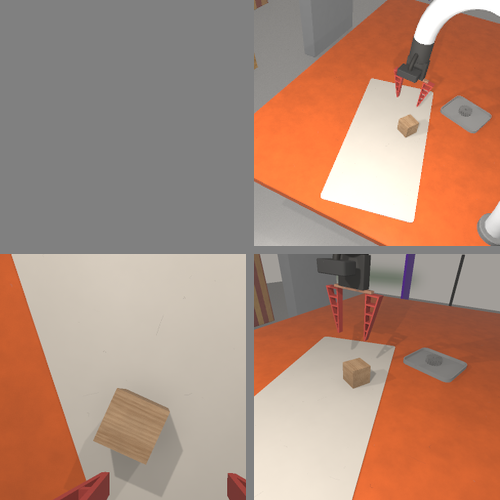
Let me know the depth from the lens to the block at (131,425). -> 0.197 m
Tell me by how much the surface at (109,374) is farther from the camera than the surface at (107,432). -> 0.057 m
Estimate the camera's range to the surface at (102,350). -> 0.260 m
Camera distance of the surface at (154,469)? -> 0.240 m
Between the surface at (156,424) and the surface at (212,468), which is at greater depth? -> The surface at (212,468)
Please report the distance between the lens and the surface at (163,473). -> 0.238 m
